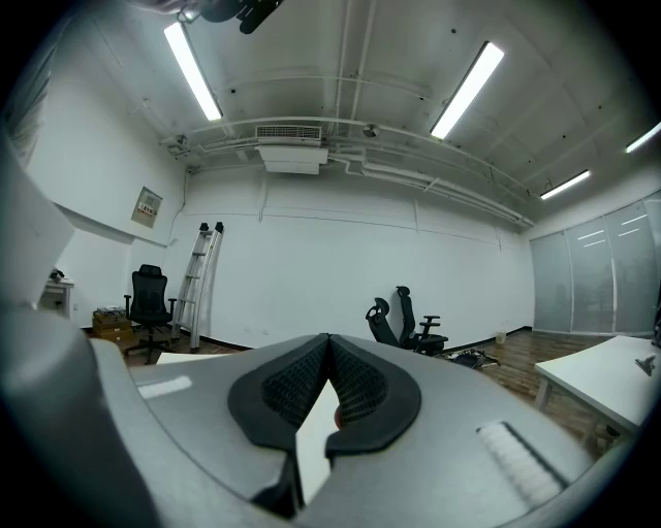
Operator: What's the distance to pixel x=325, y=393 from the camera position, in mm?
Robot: 321
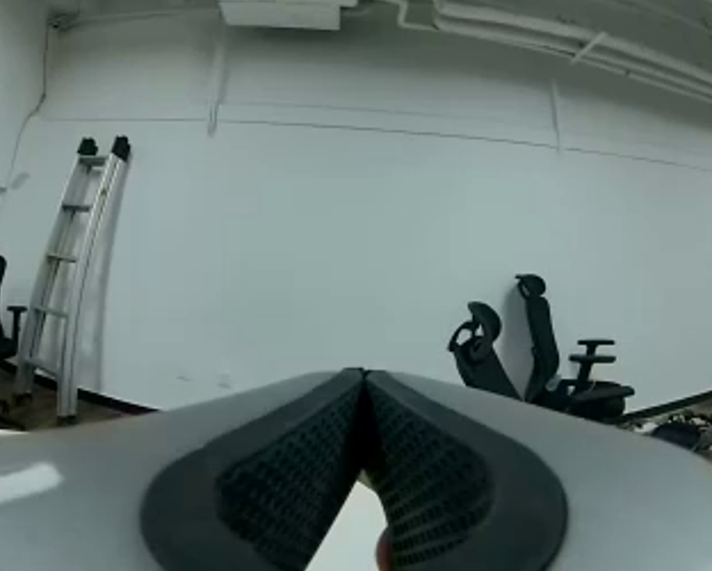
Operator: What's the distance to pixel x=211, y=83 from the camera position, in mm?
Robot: 1354
